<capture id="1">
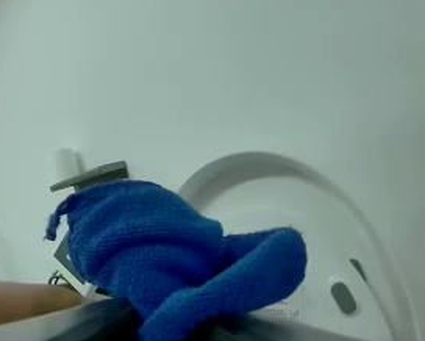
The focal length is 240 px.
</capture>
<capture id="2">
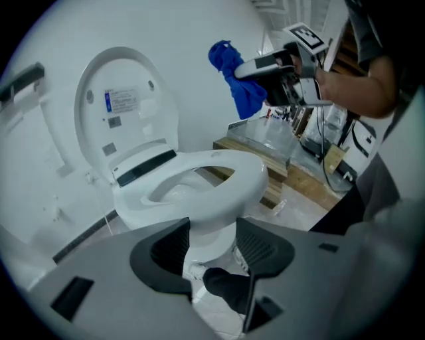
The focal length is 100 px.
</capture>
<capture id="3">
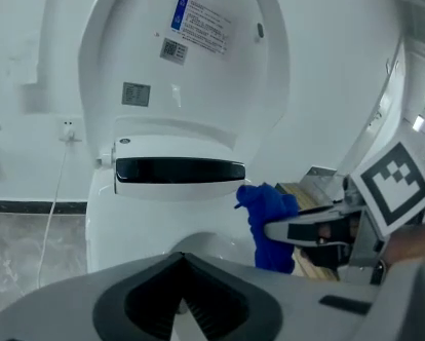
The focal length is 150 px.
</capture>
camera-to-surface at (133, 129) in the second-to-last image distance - 35 cm
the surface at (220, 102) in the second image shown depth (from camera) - 103 cm
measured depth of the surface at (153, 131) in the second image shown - 43 cm
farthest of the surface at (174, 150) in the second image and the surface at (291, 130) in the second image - the surface at (291, 130) in the second image
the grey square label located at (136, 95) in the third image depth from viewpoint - 24 cm
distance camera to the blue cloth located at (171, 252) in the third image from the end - 9 cm
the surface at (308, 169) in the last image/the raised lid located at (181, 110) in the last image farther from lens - the surface at (308, 169) in the last image
